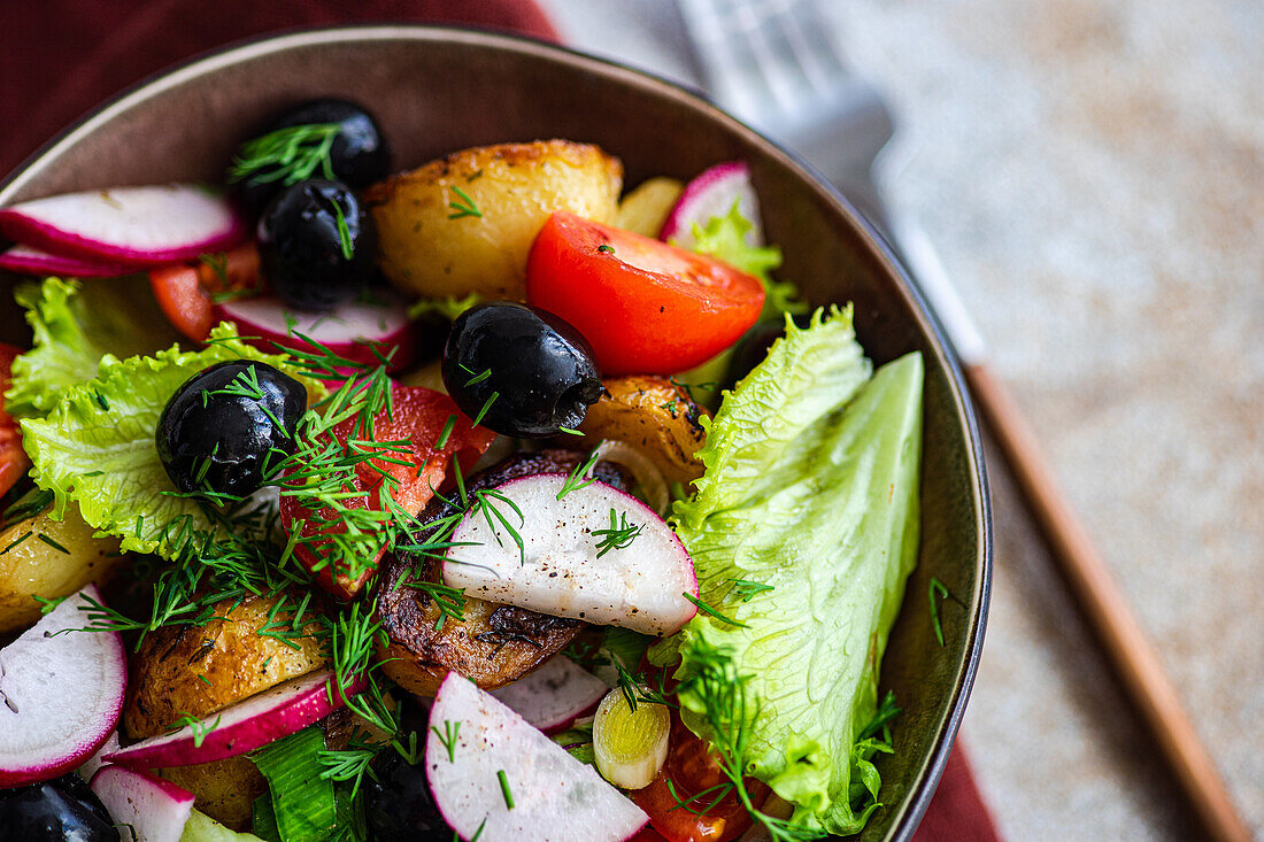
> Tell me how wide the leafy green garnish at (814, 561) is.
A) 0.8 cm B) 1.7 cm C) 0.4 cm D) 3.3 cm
D
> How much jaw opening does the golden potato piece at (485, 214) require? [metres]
0.026 m
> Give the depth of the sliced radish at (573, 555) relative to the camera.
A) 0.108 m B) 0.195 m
B
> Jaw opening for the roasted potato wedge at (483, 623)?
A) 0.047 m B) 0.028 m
B
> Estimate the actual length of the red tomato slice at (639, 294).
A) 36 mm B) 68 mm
A
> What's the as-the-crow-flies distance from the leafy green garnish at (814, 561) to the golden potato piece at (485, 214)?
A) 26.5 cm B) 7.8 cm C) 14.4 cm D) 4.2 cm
B
